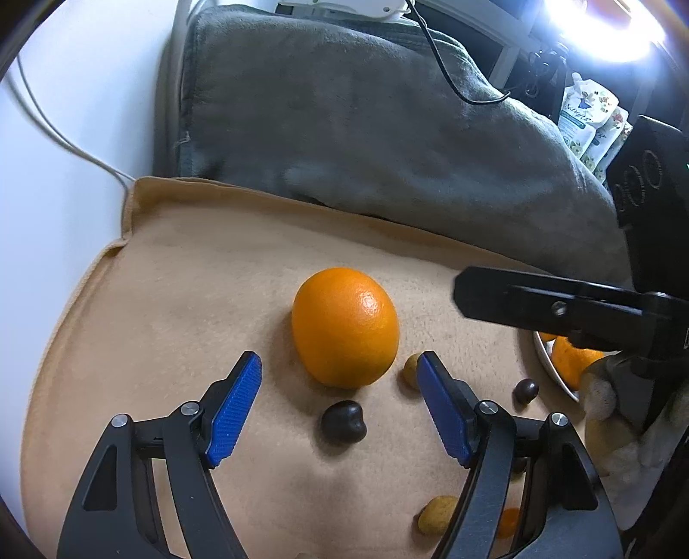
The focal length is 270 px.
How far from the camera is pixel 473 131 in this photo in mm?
187

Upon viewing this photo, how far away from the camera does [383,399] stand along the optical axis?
166mm

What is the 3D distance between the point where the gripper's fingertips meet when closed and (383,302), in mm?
39

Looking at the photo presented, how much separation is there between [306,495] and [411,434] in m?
0.080

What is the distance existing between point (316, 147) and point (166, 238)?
155 mm

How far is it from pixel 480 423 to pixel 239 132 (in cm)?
26.6

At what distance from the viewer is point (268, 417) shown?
139 millimetres

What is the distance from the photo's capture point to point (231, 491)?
0.103m

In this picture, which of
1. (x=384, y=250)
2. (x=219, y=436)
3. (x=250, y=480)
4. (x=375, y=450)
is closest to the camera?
(x=219, y=436)

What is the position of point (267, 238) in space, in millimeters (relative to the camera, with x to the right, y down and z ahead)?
(-63, -41, 223)

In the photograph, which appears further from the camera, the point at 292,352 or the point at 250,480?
the point at 292,352

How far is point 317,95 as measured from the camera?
0.181 m

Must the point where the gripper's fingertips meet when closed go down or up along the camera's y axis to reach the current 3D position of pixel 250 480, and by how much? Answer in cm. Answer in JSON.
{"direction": "down", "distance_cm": 7.2}

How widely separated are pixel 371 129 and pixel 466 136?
0.086m

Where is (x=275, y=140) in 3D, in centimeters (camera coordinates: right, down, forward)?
(-5.8, -13.3, 21.2)

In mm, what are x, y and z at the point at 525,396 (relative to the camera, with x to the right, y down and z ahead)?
(166, 98, 179)

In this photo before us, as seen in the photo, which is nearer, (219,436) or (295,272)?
(219,436)

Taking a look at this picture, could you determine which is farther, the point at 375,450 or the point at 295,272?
the point at 295,272

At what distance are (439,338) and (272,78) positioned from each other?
265 mm

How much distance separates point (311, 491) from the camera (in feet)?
0.382

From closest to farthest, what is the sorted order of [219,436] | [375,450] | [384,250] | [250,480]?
[219,436]
[250,480]
[375,450]
[384,250]

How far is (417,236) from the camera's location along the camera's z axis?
0.272 meters

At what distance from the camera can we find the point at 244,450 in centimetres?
12.2

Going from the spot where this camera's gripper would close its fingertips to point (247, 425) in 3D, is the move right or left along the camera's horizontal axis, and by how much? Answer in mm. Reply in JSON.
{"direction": "left", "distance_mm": 53}

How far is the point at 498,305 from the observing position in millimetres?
77

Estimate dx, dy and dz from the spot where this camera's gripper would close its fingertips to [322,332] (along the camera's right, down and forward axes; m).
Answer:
(-0.009, -0.011, 0.005)

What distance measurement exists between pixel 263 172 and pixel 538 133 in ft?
0.942
